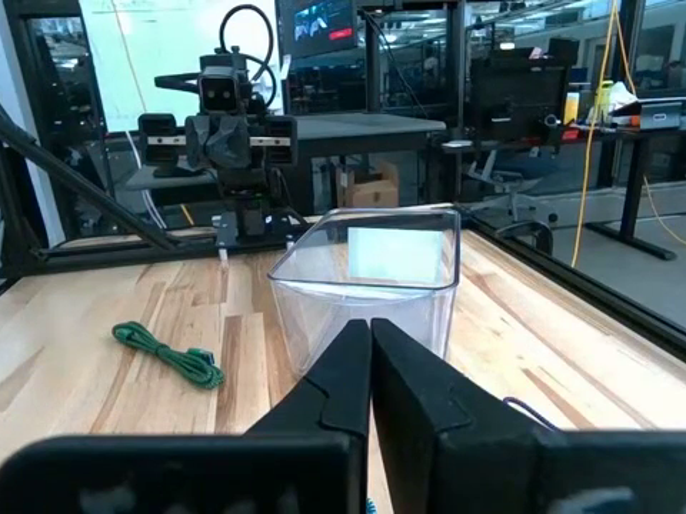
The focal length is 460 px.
Please tell me the depth of the surface at (x=505, y=27) as seen from the camera. Report lengths in m. Return JSON.
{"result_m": 3.44}
Please tell me the depth of the surface at (x=107, y=33) as seen from the camera. Report lengths in m. Return JSON.
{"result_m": 2.59}
Please tell me the depth of the surface at (x=355, y=414) as seen from the camera. Report lengths in m. Return JSON.
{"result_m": 0.06}
Please tell me the depth of the surface at (x=576, y=209) as seen from the camera. Report lengths in m. Return JSON.
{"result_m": 3.64}
Please tell me the depth of the surface at (x=62, y=94) as seen from the camera. Report lengths in m. Return JSON.
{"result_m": 3.21}
Please tell me the depth of the surface at (x=652, y=120) as seen from the camera. Report lengths in m. Return JSON.
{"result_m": 2.58}
